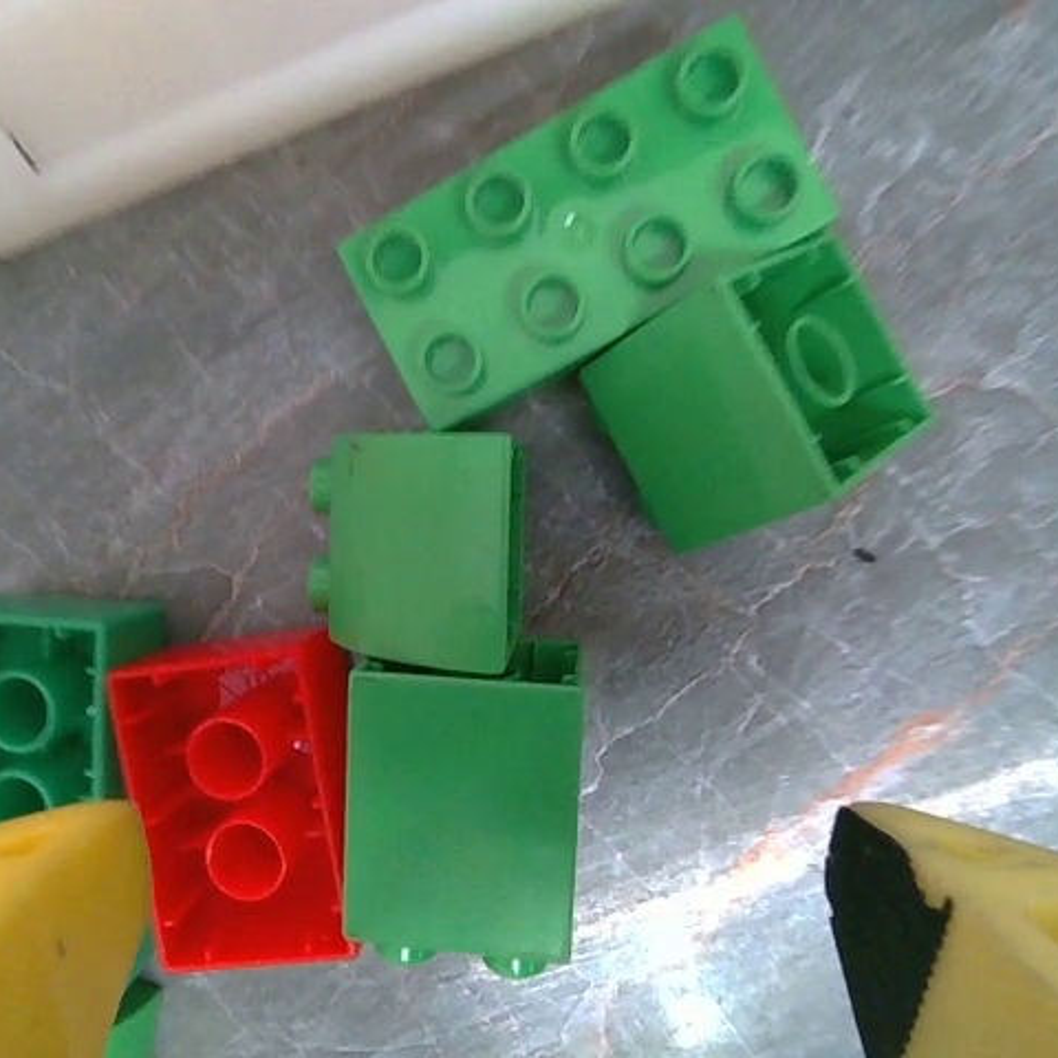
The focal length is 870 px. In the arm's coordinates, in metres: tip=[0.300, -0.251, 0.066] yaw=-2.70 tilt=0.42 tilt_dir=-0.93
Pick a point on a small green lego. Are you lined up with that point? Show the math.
Small green lego: pixel (463, 765)
Going straight down, the gripper lands at: (488, 784)
Gap right in the picture ≈ -0.004 m
Gap up in the picture ≈ 0.002 m
Picture right, in the arm's axes = (cos(yaw), sin(yaw)) = (cos(-2.70), sin(-2.70)) = (-0.904, -0.427)
Picture up, in the arm's axes = (-sin(yaw), cos(yaw)) = (0.427, -0.904)
Move = gap right · picture right + gap up · picture up = -0.004 · (-0.904, -0.427) + 0.002 · (0.427, -0.904) = (0.004, 0.000) m
Goal = tip + move = (0.300, -0.251) + (0.004, 0.000) = (0.304, -0.251) m
Distance to move = √(0.004² + 0.000²) = 0.004 m
Lined up (within 0.02 m)? 0.004 < 0.02, so yes
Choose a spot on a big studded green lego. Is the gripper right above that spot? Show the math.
Big studded green lego: pixel (675, 177)
Going straight down, the gripper lands at: (488, 784)
Gap right in the picture ≈ 0.027 m
Gap up in the picture ≈ 0.081 m
Picture right, in the arm's axes = (cos(yaw), sin(yaw)) = (cos(-2.70), sin(-2.70)) = (-0.904, -0.427)
Picture up, in the arm's axes = (-sin(yaw), cos(yaw)) = (0.427, -0.904)
Move = gap right · picture right + gap up · picture up = 0.027 · (-0.904, -0.427) + 0.081 · (0.427, -0.904) = (0.010, -0.085) m
Goal = tip + move = (0.300, -0.251) + (0.010, -0.085) = (0.310, -0.336) m
Distance to move = √(0.010² + (-0.085)²) = 0.086 m
Lined up (within 0.02 m)? 0.086 ≥ 0.02, so no
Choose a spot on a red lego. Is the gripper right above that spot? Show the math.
Red lego: pixel (230, 728)
Going straight down, the gripper lands at: (488, 784)
Gap right in the picture ≈ -0.042 m
Gap up in the picture ≈ 0.002 m
Picture right, in the arm's axes = (cos(yaw), sin(yaw)) = (cos(-2.70), sin(-2.70)) = (-0.904, -0.427)
Picture up, in the arm's axes = (-sin(yaw), cos(yaw)) = (0.427, -0.904)
Move = gap right · picture right + gap up · picture up = -0.042 · (-0.904, -0.427) + 0.002 · (0.427, -0.904) = (0.039, 0.016) m
Goal = tip + move = (0.300, -0.251) + (0.039, 0.016) = (0.339, -0.235) m
Distance to move = √(0.039² + 0.016²) = 0.042 m
Lined up (within 0.02 m)? 0.042 ≥ 0.02, so no
